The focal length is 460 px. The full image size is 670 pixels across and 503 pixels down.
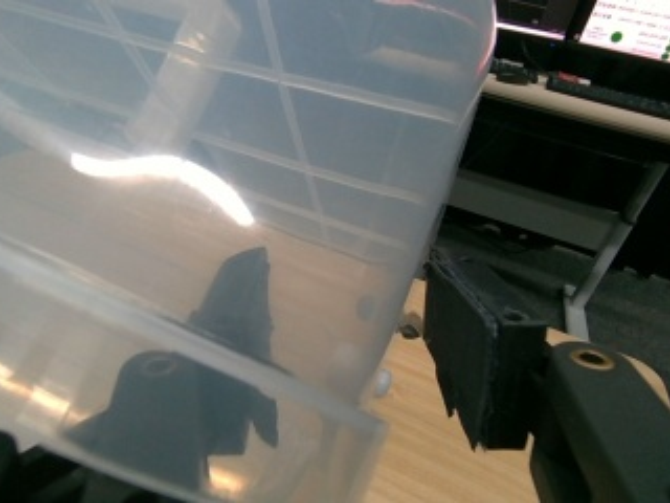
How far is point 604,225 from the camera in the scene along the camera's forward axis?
1.589 m

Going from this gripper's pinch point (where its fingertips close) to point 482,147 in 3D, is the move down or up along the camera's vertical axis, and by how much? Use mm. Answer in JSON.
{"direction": "up", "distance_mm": 429}

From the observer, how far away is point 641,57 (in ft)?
4.409

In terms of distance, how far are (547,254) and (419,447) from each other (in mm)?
1959

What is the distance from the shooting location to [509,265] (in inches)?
76.06

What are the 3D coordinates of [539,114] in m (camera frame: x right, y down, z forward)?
(0.440, -0.297, 1.004)

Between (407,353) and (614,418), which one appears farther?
(407,353)

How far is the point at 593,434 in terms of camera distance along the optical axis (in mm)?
58

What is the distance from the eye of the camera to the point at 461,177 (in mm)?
1693

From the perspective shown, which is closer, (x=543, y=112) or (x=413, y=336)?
(x=413, y=336)

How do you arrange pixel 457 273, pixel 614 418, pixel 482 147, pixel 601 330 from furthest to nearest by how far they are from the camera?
1. pixel 482 147
2. pixel 601 330
3. pixel 457 273
4. pixel 614 418

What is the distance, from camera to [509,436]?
0.079m

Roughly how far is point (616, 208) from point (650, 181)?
27.6 cm

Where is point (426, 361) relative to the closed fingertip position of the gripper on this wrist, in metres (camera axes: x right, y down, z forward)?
(0.078, 0.089, 0.296)

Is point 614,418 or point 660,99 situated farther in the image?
point 660,99

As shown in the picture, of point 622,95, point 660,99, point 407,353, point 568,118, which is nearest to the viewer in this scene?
point 407,353

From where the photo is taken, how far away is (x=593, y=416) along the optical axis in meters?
0.060

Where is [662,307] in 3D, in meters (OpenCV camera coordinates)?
(1.319, 0.224, 1.894)

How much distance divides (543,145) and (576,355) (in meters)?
1.967

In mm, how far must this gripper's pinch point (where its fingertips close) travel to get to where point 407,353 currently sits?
318

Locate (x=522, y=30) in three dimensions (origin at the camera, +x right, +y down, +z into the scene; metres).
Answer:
(0.571, -0.676, 1.416)

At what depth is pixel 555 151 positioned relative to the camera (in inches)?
71.93

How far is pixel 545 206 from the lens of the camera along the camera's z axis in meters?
1.633

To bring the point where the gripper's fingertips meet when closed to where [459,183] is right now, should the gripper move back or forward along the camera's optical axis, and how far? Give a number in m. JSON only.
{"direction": "forward", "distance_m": 1.590}

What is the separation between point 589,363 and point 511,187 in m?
1.716

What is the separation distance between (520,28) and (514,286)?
91.4cm

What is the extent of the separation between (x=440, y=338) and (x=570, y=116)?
1066 mm
